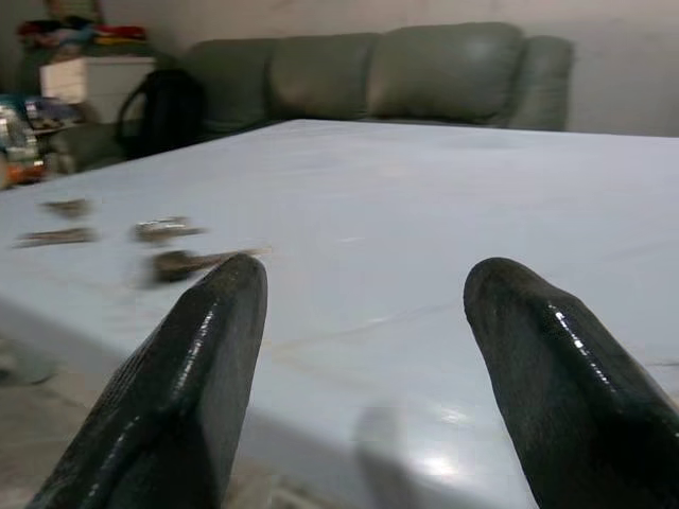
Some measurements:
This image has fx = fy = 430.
Q1. Can you tell me whether the surface at column 430, row 481 or the surface at column 544, row 336 is closer to the camera?
A1. surface at column 544, row 336

Q2. Compute the norm of the vector from the surface at column 544, row 336 to the surface at column 297, row 392. Give it in cm. Digits only.
A2. 13.5

Q3. Work out how far the surface at column 297, row 392 is from the camera's viewpoint. Give it in cm. Digits only.
A3. 18.4

Q4. Depth of the surface at column 501, row 361 from the viewer (cm)? Digits only.
A4. 8.5

